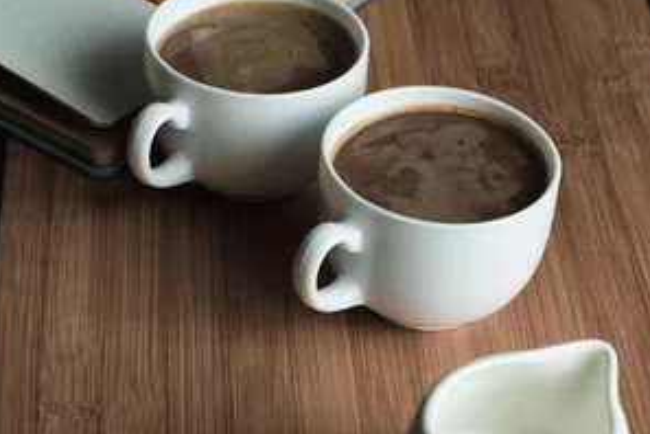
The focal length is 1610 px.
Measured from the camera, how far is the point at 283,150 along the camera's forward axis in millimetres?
810

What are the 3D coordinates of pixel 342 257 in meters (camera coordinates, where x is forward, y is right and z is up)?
(0.75, 0.01, -0.02)

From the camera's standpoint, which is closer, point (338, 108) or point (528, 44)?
point (338, 108)

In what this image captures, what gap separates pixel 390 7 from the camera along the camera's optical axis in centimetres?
103

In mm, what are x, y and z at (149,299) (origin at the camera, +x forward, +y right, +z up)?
(792, -87, -41)

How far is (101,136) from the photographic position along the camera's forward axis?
88cm

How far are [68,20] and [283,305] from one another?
258mm

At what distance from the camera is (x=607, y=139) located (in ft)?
3.03

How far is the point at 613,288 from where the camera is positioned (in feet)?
2.66

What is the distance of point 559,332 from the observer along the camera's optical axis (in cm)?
78

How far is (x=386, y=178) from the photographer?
757 millimetres

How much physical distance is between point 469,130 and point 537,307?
0.31 ft

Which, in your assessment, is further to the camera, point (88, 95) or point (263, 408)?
point (88, 95)

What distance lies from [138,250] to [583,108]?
29 cm

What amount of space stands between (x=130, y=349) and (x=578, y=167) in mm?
288

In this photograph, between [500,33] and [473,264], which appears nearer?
[473,264]

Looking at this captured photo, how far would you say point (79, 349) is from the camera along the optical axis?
2.49ft

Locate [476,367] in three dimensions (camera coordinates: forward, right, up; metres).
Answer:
(0.63, 0.06, -0.06)

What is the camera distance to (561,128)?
0.93 metres

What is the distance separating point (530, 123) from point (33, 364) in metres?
0.26

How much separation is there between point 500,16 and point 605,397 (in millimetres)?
452
